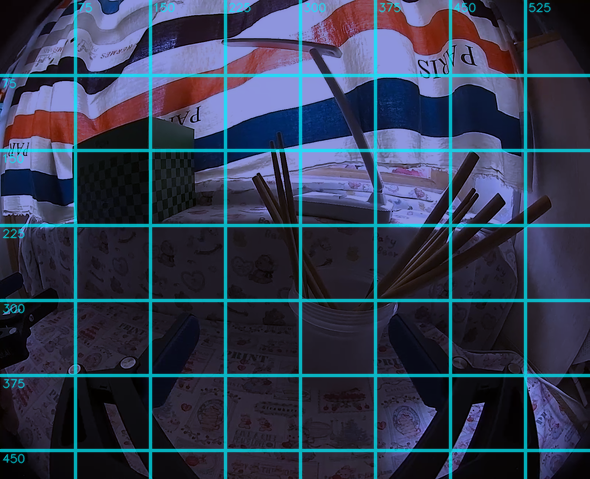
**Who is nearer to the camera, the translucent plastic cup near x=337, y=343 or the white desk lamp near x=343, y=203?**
The translucent plastic cup

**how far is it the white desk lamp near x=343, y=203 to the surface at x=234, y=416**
0.248m

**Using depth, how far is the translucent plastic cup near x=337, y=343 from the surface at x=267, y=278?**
0.133m

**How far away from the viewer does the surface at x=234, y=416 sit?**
0.154m

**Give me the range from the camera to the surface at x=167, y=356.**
0.071m

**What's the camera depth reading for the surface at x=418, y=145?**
0.222m

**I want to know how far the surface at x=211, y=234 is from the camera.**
0.256m

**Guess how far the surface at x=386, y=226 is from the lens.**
0.248m

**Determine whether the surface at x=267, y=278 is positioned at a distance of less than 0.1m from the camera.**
No

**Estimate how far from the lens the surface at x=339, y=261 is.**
0.265m

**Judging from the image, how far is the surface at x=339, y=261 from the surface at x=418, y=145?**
0.174m

